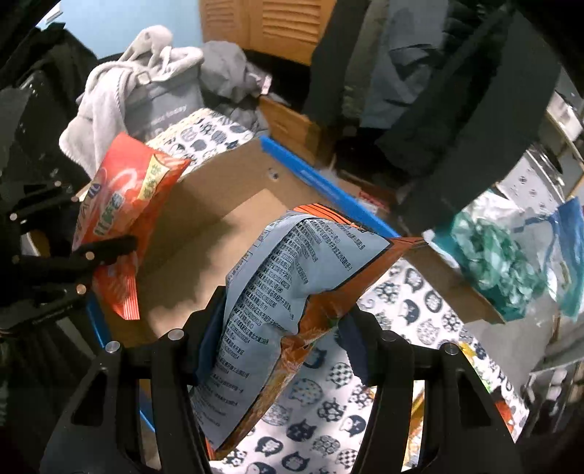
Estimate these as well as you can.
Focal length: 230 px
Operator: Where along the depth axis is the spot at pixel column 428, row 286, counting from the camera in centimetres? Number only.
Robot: 28.5
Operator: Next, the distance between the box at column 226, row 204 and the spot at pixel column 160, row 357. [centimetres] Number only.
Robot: 29.5
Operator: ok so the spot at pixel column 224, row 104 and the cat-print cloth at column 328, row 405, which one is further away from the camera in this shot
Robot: spot at pixel column 224, row 104
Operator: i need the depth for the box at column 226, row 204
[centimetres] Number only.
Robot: 33.8
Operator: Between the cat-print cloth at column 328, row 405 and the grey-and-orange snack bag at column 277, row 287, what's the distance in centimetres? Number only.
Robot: 24.4
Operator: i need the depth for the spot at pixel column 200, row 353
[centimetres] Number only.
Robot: 6.9
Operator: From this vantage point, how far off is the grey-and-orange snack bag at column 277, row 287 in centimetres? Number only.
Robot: 8.6
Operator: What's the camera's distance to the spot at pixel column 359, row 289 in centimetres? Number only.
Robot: 8.1
